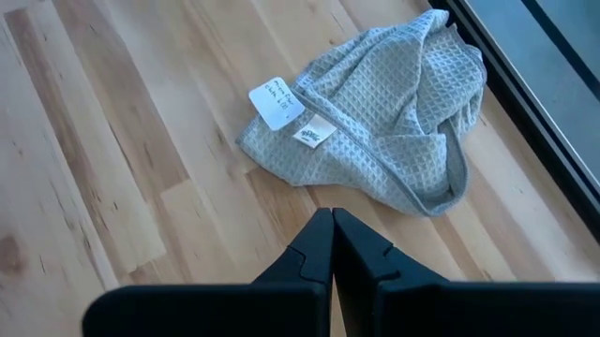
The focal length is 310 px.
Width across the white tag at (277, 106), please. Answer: 1.4 inches
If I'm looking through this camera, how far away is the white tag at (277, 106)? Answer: 10.9 inches
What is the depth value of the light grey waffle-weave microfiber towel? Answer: 11.5 inches
